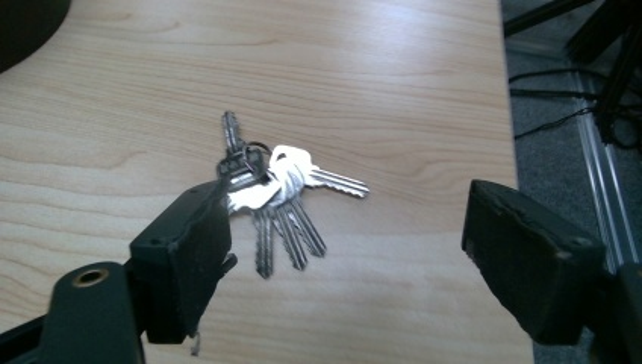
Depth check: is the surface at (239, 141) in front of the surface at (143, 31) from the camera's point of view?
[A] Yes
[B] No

A

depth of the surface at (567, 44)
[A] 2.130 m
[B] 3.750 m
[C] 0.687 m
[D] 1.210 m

D

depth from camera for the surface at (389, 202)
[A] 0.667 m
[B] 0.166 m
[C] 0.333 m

B

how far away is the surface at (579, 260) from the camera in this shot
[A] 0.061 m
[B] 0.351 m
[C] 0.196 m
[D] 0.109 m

A

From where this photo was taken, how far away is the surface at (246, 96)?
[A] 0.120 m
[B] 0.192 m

B

